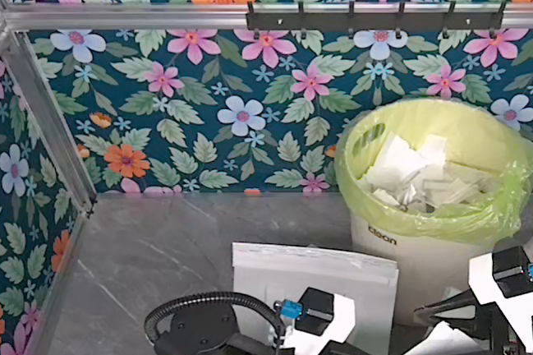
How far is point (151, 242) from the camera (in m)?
1.15
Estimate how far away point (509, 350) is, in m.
0.51
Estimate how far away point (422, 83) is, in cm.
106.2
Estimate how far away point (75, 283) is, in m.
1.11
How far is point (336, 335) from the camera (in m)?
0.53
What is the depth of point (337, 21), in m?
0.94
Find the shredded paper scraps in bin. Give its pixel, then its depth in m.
(423, 177), 1.018 m
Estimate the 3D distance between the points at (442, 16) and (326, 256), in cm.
42.5
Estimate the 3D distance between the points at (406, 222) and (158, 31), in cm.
53.9
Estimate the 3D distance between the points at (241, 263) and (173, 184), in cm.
48.7
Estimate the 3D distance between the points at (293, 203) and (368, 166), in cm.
28.7
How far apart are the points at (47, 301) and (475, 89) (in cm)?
88.3
